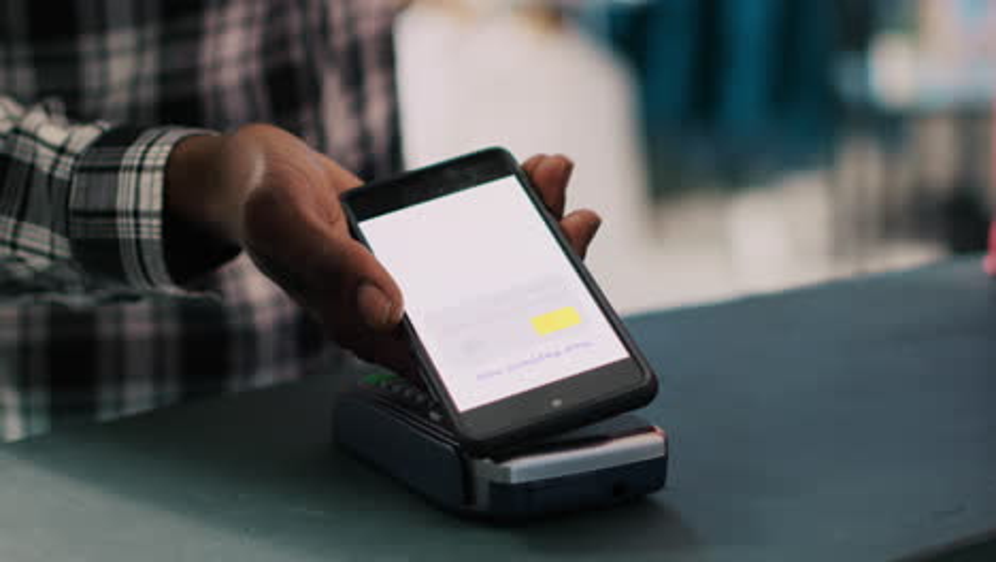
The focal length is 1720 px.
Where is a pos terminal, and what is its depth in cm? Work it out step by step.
Pixel: (503, 477)
Edges: (333, 426), (660, 482)
Size in pixels = sqrt((660 - 333)**2 + (482 - 426)**2) = 332 px
Physical size ~ 11.9 cm
Distance from the camera = focal length * physical size / size in pixels = 1720 * 11.9 / 332 = 61.7 cm
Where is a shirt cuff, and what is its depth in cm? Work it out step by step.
Pixel: (124, 205)
Edges: (113, 279), (135, 128)
Size in pixels = sqrt((135 - 113)**2 + (279 - 128)**2) = 153 px
Physical size ~ 7.2 cm
Distance from the camera = focal length * physical size / size in pixels = 1720 * 7.2 / 153 = 80.9 cm
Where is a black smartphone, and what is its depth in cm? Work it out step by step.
Pixel: (499, 303)
Edges: (403, 175), (588, 422)
Size in pixels = sqrt((588 - 403)**2 + (422 - 175)**2) = 309 px
Physical size ~ 12.1 cm
Distance from the camera = focal length * physical size / size in pixels = 1720 * 12.1 / 309 = 67.4 cm
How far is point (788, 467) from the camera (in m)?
0.650
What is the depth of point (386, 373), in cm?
70.8
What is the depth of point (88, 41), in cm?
97.9
